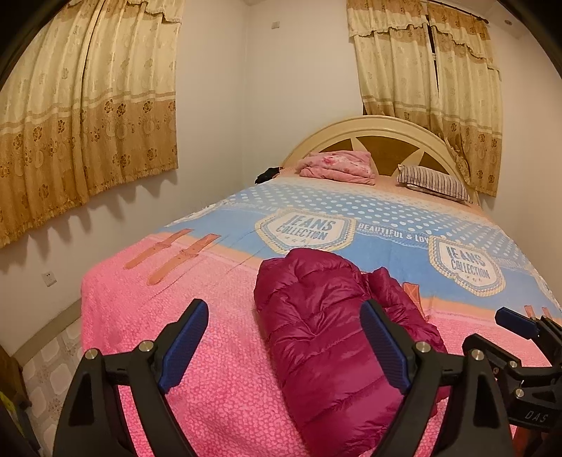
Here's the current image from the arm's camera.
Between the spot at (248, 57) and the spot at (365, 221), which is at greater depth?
the spot at (248, 57)

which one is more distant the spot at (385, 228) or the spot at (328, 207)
the spot at (328, 207)

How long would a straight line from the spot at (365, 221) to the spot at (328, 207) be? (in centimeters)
18.5cm

